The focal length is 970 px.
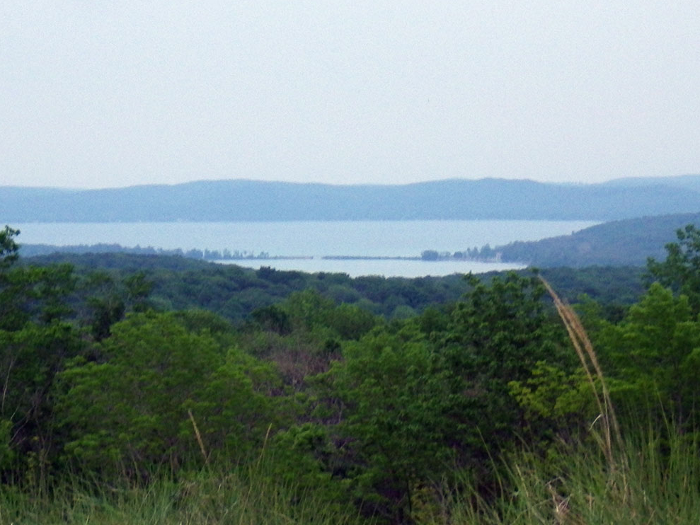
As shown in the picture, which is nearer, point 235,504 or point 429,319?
point 235,504

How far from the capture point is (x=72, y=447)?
27105mm

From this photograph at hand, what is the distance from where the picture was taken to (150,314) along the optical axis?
3125cm

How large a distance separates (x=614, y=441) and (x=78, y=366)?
27.4m

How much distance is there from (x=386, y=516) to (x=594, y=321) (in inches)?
322

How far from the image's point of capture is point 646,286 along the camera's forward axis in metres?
32.6

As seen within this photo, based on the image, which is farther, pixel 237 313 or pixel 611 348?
pixel 237 313

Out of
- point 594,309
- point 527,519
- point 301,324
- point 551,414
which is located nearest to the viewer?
point 527,519

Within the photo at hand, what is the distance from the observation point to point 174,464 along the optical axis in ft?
18.9

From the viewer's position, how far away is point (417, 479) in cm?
2739

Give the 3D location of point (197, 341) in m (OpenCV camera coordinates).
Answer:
(-4.66, 2.41, 29.12)

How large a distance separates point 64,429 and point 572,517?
30.6 meters

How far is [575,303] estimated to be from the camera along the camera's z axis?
31.7 meters

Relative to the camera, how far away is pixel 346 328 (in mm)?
56176

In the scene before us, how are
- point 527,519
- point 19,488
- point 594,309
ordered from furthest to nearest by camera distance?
point 594,309
point 19,488
point 527,519

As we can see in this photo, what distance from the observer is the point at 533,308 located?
97.5ft

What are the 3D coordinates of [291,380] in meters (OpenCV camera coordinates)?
(-2.42, 4.90, 39.98)

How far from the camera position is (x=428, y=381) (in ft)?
97.6

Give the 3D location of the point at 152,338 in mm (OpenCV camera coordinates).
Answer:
(-5896, 2274, 28382)

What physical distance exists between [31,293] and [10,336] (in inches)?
127

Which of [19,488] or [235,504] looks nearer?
[235,504]

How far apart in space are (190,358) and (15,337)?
23.1 ft

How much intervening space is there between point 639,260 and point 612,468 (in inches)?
3004
